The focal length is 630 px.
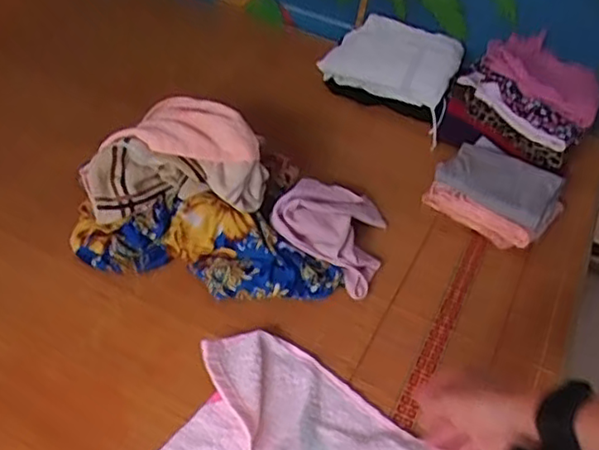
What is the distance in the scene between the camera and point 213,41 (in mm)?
1405

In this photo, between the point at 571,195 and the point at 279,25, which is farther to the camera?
the point at 279,25

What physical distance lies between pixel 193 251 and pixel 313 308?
196 mm

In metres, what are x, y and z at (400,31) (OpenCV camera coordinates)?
(0.196, -0.374, 1.216)

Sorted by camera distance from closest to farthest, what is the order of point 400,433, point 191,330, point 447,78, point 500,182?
point 400,433 → point 191,330 → point 500,182 → point 447,78

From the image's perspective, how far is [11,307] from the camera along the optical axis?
83.1cm

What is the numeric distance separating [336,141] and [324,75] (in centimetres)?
18.7

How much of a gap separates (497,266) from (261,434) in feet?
1.595

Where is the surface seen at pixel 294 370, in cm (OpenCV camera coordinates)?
(-0.6, 18.5, 80.0)

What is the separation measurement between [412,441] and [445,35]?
31.51 inches

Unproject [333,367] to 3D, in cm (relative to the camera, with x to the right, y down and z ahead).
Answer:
(4.4, 18.7, 82.2)

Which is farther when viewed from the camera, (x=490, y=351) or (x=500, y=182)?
(x=500, y=182)

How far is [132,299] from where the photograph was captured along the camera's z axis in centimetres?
85.7

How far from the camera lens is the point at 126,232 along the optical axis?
2.989 feet

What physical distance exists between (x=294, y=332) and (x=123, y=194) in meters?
0.306

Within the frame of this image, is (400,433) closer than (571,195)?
Yes

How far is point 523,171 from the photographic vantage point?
1.077m

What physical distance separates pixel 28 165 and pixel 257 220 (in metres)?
0.394

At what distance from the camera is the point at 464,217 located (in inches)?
41.42

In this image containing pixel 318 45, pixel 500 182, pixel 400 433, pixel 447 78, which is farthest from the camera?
pixel 318 45

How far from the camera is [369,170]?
1.120 m

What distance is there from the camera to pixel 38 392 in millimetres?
748

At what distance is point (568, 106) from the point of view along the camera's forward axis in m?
1.106
